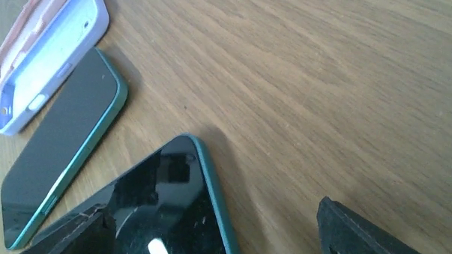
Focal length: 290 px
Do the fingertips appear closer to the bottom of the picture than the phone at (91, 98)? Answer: yes
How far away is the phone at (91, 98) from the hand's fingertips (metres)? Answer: about 0.136 m
